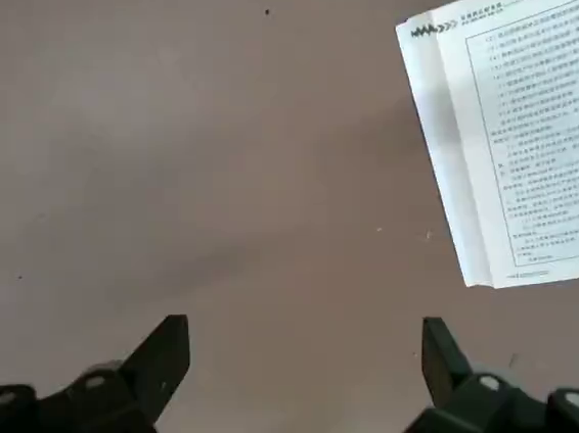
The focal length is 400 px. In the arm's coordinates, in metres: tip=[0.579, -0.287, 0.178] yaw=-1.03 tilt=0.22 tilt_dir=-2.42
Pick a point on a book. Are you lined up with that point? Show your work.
Book: pixel (542, 137)
Where the gripper would land: (313, 181)
Gap right in the image ≈ 0.167 m
Gap up in the image ≈ 0.042 m
Image right, in the arm's axes = (cos(yaw), sin(yaw)) = (cos(-1.03), sin(-1.03)) = (0.515, -0.857)
Image up, in the arm's axes = (-sin(yaw), cos(yaw)) = (0.857, 0.515)
Move = gap right × image right + gap up × image up = 0.167 × (0.515, -0.857) + 0.042 × (0.857, 0.515) = (0.122, -0.121) m
New position = tip + move = (0.579, -0.287) + (0.122, -0.121) = (0.701, -0.408) m
Length of the move = √(0.122² + (-0.121)²) = 0.172 m
Lined up (within 0.02 m)? 0.172 ≥ 0.02, so no
